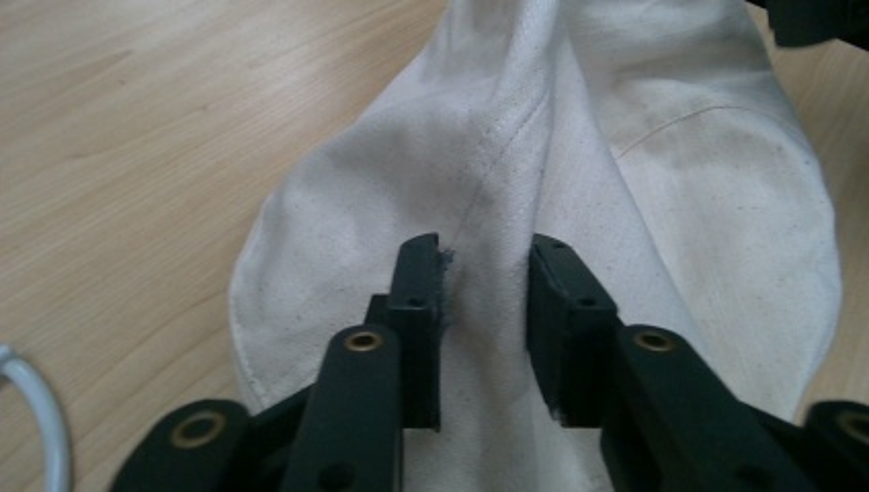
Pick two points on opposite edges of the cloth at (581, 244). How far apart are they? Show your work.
True size ≈ 22.2 cm
Endpoints: (246, 244), (833, 244)
Apparent size = 833 − 246 = 587 px
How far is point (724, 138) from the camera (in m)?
0.190
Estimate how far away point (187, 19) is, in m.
0.250
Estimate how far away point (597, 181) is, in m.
0.137
